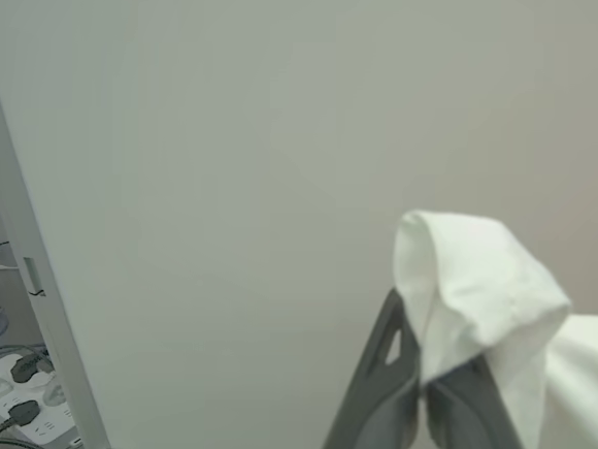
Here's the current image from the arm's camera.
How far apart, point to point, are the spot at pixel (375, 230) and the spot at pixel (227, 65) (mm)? Around 126 mm.
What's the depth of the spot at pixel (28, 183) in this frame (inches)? Approximately 14.5 in.
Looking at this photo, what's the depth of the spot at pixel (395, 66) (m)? It's about 0.270 m away.
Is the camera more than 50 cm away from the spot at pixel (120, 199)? nope
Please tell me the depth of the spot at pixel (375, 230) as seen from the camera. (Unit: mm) Maybe 313 mm.
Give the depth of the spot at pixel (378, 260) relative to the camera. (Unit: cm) 32.3 cm from the camera.
